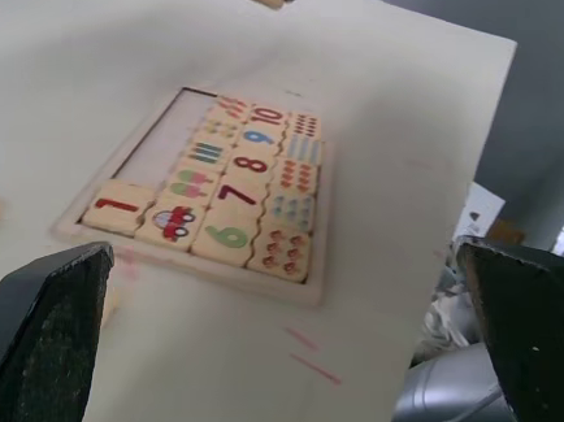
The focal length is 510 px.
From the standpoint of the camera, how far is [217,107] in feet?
1.21

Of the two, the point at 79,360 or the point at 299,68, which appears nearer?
the point at 79,360

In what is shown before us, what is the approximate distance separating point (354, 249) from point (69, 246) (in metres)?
0.14

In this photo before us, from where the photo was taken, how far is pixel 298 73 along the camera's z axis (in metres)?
0.47

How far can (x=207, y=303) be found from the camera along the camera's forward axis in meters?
0.22

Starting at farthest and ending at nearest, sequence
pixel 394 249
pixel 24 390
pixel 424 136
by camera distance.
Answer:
pixel 424 136 → pixel 394 249 → pixel 24 390

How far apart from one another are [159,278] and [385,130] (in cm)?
24.7

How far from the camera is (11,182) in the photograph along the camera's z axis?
249 millimetres

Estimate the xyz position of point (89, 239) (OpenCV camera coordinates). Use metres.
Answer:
(-0.089, 0.013, 0.230)

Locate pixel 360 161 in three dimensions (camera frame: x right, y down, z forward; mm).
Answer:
(53, -34, 359)

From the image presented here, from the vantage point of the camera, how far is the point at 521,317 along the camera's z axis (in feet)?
0.28

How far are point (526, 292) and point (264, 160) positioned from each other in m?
0.24

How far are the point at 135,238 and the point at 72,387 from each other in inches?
6.44

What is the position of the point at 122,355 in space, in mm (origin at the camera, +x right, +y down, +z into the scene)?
(-60, 54, 188)

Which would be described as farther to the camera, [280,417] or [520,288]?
[280,417]

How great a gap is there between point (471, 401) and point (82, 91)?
39.9cm

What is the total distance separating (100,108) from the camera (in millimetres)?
331

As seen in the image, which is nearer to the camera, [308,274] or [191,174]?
[308,274]

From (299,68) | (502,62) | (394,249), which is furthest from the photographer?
(502,62)

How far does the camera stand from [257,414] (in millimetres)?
184

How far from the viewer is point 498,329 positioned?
0.305ft

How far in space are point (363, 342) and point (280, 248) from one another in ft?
0.20

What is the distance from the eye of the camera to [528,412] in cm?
8.4
